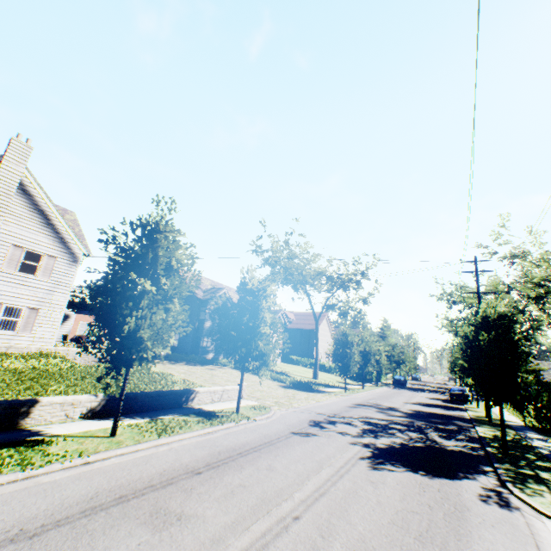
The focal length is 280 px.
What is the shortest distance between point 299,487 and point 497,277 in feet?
84.2

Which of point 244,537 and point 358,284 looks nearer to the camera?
point 244,537

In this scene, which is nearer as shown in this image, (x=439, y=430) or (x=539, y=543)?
(x=539, y=543)

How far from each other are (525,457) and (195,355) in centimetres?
2802

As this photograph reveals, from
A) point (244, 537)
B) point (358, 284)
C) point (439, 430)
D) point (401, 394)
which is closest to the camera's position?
point (244, 537)

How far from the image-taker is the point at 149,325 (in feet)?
26.1

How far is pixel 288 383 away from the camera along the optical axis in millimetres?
26531

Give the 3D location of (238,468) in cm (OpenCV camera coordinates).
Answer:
(-96, 509, 725)

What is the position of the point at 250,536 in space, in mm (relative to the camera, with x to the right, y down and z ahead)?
(-414, 4412, 4652)

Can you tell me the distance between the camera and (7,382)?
12.1 metres

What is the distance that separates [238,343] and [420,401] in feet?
77.0

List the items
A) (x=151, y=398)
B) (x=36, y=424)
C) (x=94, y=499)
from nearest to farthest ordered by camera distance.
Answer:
1. (x=94, y=499)
2. (x=36, y=424)
3. (x=151, y=398)

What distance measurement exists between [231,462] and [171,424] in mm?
3680

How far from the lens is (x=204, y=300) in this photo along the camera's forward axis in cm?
3319

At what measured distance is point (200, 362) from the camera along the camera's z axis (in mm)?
30797

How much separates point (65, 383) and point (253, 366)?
1032cm

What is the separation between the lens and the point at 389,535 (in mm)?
5109

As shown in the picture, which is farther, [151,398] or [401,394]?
[401,394]

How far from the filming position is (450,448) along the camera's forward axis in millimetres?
11625

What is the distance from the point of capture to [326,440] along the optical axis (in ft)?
35.0

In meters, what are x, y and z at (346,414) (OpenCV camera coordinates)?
(4.18, 8.18, 16.20)

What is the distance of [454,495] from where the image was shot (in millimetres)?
7078

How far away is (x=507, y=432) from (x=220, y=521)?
60.9 ft
